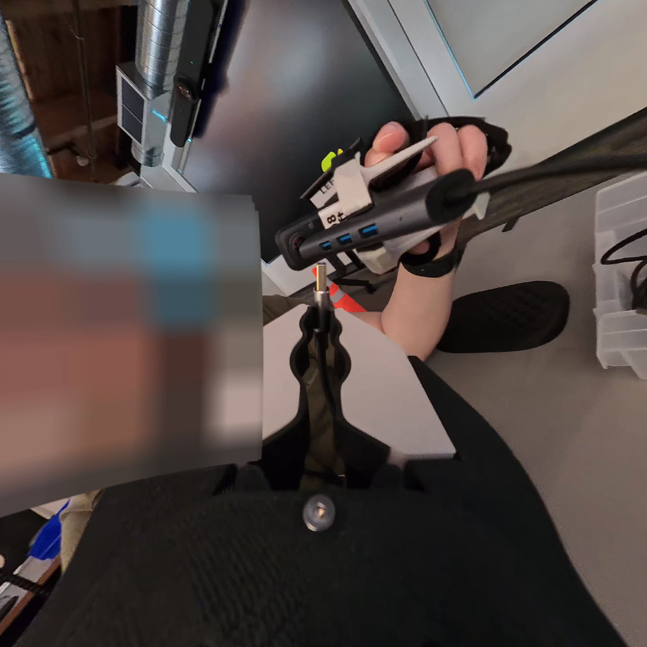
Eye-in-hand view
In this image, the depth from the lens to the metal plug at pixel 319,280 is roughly 0.132 m.
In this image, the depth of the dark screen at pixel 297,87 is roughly 1.282 m.
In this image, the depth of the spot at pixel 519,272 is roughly 0.470 m.
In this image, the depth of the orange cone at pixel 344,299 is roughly 1.944 m.
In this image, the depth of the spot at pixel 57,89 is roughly 2.727 m.
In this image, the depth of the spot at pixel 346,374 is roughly 0.088 m.
